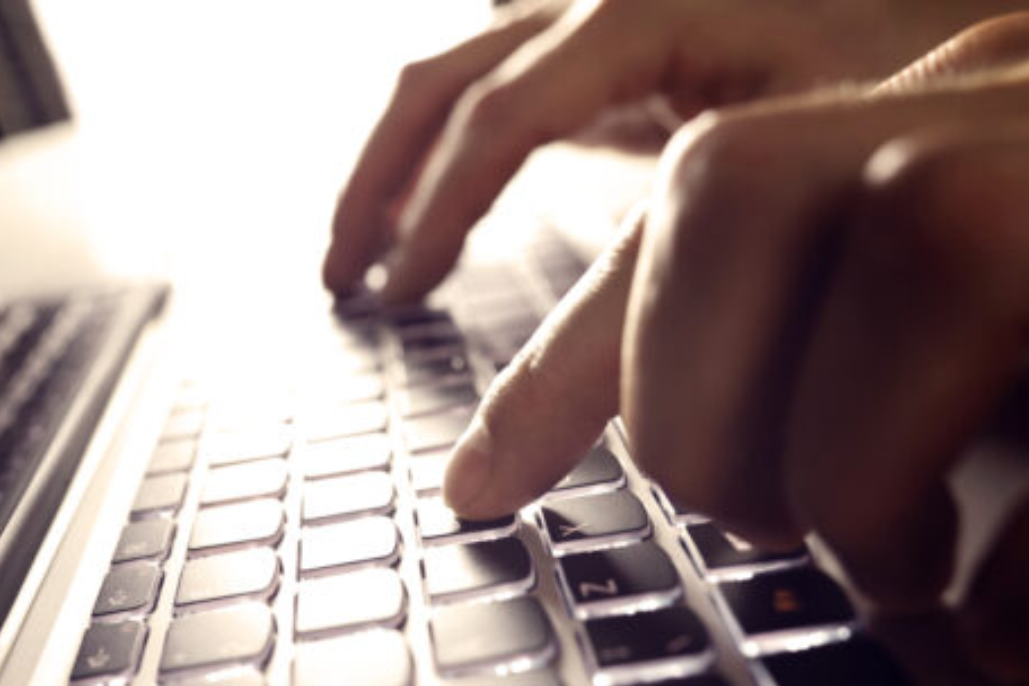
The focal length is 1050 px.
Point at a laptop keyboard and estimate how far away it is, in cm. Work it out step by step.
Pixel: (411, 619)
Endpoints: (80, 646), (851, 605)
Span in pixels = √((851 - 80)² + (646 - 605)²) = 772 px
Real span ≈ 9.7 cm
Depth = focal length · real span / span in pixels = 1050 · 9.7 / 772 = 13.2 cm
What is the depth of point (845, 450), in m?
0.11
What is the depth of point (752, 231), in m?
0.12
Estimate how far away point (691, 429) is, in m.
0.12
